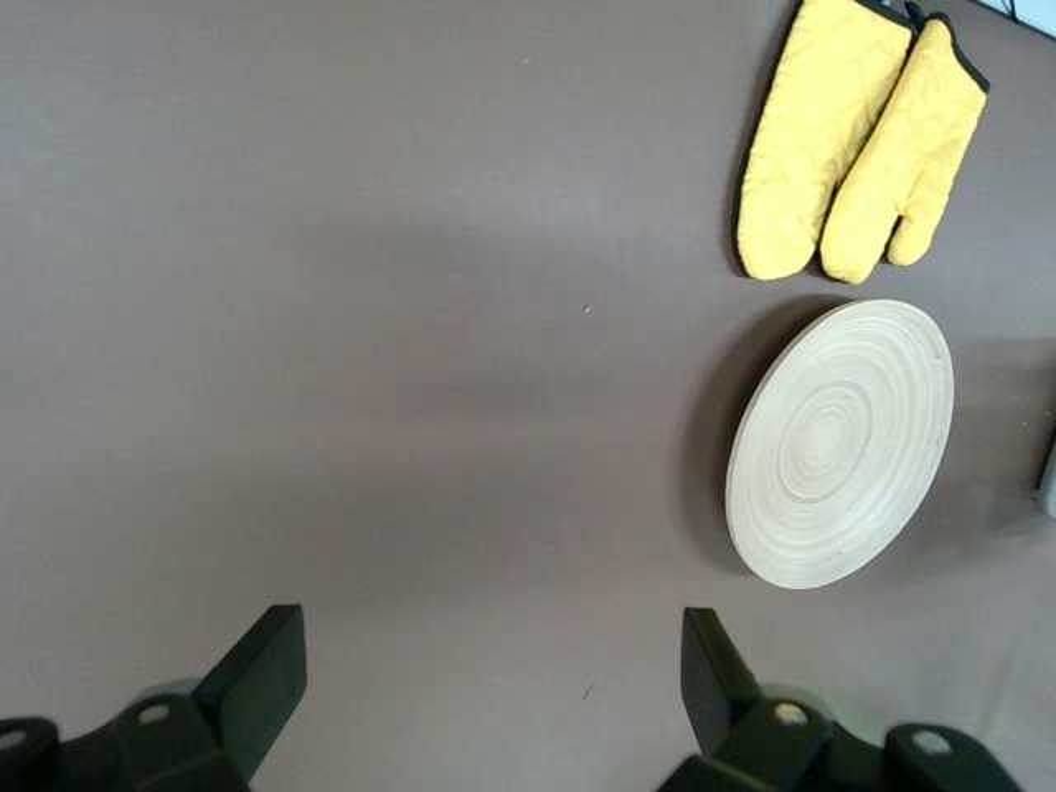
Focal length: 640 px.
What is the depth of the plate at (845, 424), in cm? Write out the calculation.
True size ~ 29.6 cm
Opposite edges: (771, 582), (909, 306)
Size in pixels = sqrt((909 - 771)**2 + (582 - 306)**2) = 309 px
Distance = focal length * true size / size in pixels = 640 * 29.6 / 309 = 61.3 cm
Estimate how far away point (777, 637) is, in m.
0.726
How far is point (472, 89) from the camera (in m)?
0.419
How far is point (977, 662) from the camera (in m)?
0.948
